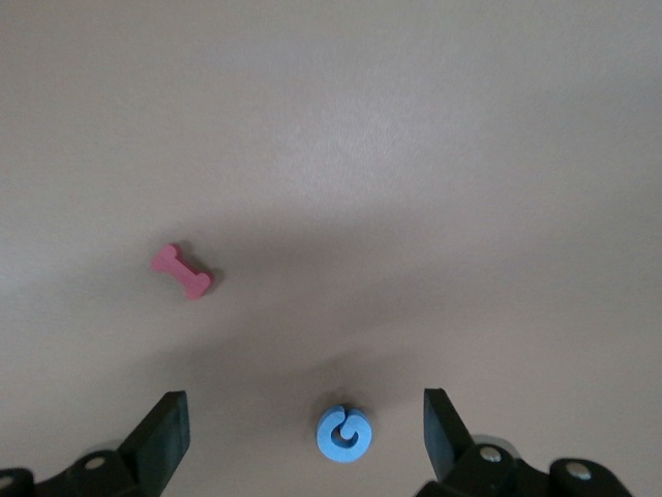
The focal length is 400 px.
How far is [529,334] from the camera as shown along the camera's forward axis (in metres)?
0.236

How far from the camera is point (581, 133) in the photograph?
219mm

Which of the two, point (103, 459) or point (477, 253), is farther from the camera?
point (477, 253)

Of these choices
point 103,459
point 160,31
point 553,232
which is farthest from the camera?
point 553,232

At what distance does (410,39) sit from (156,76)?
13.2 cm

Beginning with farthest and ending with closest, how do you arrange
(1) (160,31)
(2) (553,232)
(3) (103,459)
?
(2) (553,232)
(1) (160,31)
(3) (103,459)

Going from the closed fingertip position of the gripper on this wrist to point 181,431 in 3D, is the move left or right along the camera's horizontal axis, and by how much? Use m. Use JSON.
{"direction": "left", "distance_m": 0.043}

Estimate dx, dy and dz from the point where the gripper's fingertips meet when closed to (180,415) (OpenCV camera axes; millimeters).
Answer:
(-43, -1, -23)

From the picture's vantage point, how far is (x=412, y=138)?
0.706 ft

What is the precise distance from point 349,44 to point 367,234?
10.0cm

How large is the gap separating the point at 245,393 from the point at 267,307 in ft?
0.177

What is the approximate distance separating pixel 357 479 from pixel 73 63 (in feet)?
0.920

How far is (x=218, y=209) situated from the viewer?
216 mm

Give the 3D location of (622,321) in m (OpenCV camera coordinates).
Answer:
(0.172, 0.043, 0.237)

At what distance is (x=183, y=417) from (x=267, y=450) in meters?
0.111

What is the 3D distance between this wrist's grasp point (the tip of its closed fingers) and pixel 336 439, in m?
0.090

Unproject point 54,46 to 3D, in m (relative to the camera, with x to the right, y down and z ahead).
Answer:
(-0.140, -0.102, 0.199)

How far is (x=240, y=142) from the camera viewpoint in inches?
8.33

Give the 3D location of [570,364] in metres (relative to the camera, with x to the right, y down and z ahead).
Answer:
(0.143, 0.069, 0.239)

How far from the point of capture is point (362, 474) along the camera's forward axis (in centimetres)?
24.3

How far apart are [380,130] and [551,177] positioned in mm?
100

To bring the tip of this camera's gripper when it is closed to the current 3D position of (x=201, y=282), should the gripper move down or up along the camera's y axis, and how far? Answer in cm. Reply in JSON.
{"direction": "up", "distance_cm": 4.3}

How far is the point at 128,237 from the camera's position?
0.708 ft

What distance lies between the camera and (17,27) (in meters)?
0.197

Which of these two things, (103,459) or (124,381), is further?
(124,381)

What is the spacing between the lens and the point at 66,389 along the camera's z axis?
0.743ft
